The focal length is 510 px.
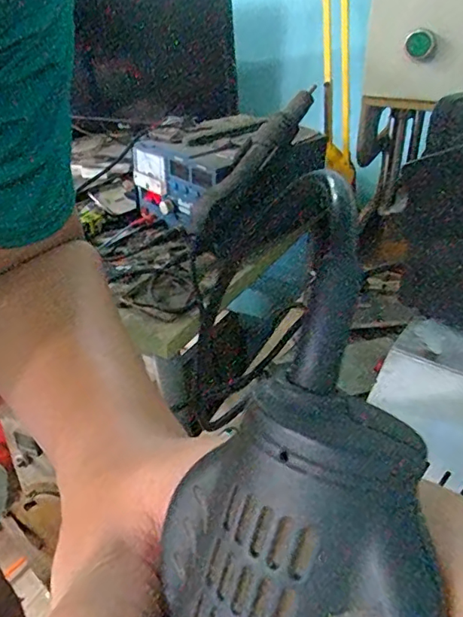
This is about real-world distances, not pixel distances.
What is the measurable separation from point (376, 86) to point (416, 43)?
5.7cm

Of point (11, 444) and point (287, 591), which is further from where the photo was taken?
point (11, 444)

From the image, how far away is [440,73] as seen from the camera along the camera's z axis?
505 mm

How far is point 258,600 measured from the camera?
0.282 feet

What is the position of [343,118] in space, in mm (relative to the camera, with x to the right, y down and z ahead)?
(191, -326, 860)

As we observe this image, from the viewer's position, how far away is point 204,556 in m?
0.097

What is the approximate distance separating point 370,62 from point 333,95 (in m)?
0.315

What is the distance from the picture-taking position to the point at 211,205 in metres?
0.650

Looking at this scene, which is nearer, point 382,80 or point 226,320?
point 382,80

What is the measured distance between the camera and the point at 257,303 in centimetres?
65.2

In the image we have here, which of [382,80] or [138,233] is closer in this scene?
[382,80]

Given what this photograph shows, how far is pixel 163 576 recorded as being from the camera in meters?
0.108

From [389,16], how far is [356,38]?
0.251m

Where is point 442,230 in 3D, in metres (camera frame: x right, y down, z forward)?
(0.234, -0.088, 0.572)

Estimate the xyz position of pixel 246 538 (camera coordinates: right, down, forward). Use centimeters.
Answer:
(0.2, 3.8, 8.8)

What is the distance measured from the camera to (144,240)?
76.7 cm

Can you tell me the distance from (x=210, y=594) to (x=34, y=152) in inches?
10.15

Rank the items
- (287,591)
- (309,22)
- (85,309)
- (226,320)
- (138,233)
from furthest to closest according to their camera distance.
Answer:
(309,22) → (138,233) → (226,320) → (85,309) → (287,591)

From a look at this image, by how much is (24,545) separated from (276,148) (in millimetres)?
875

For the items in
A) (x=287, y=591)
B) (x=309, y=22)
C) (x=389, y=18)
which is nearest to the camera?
(x=287, y=591)

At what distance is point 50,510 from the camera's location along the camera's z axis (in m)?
0.957

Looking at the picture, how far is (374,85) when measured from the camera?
0.556 m

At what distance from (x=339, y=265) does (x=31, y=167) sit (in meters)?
0.408
